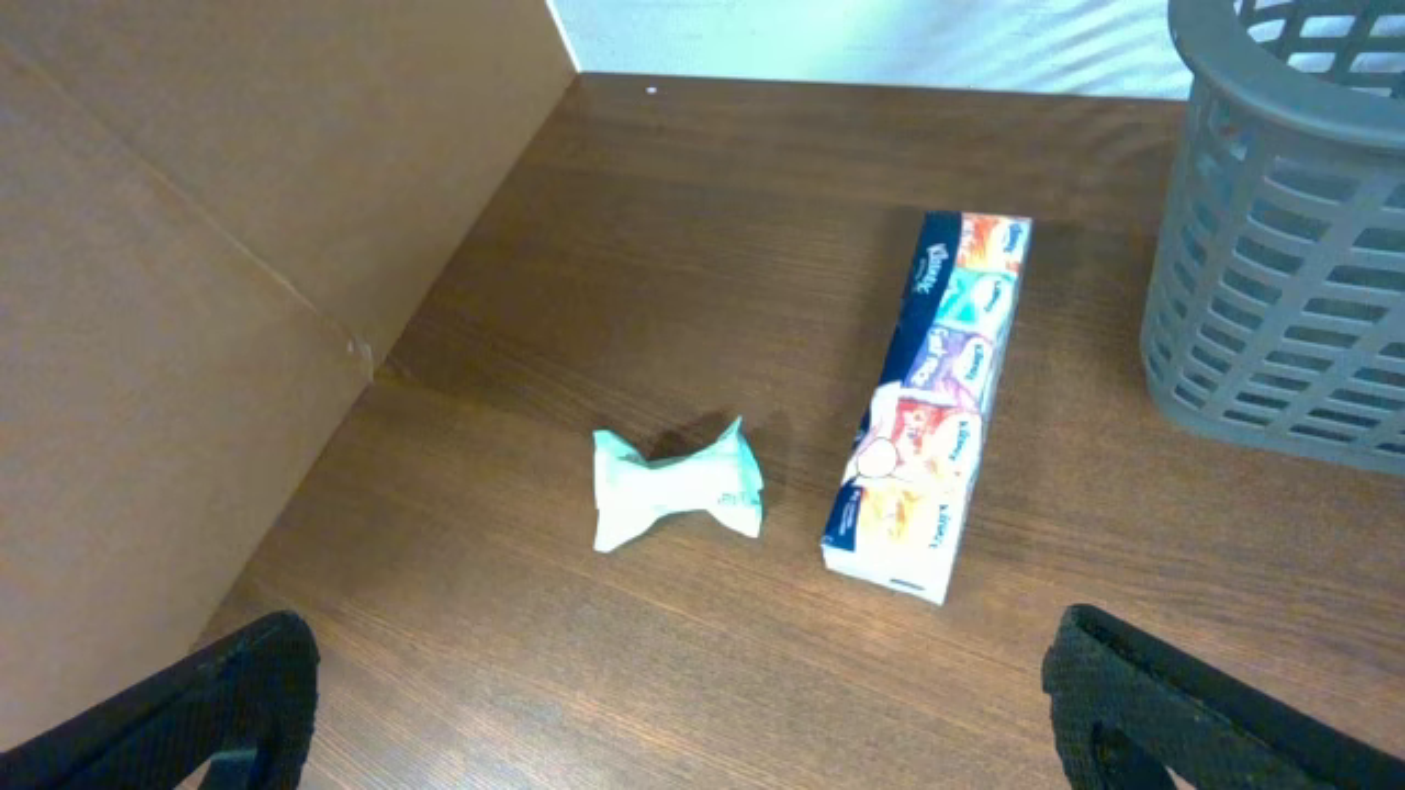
- In the real world, how wide is the colourful long box? Tell me briefly.
- About 2.6 inches across.
- distance camera the basket
Answer in a sentence.
- It's about 11.9 inches away.
